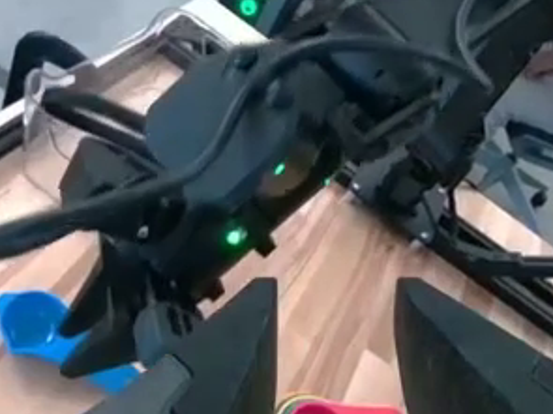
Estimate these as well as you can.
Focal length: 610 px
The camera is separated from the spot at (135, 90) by twenty-nine inches.
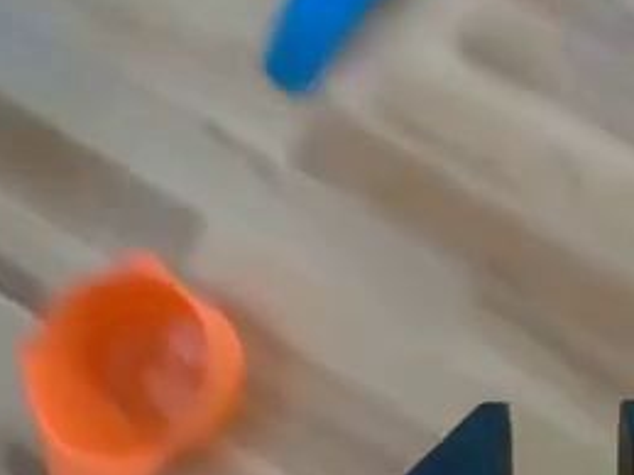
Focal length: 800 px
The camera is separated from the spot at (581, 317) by fourteen inches.
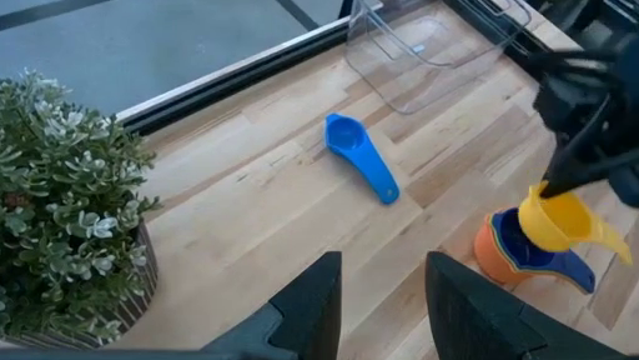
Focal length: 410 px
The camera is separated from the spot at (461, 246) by nineteen inches.
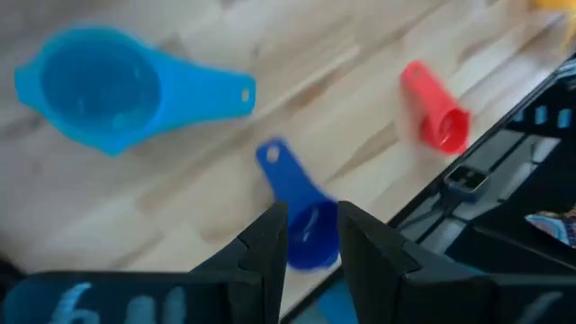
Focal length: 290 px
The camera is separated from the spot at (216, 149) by ten inches.
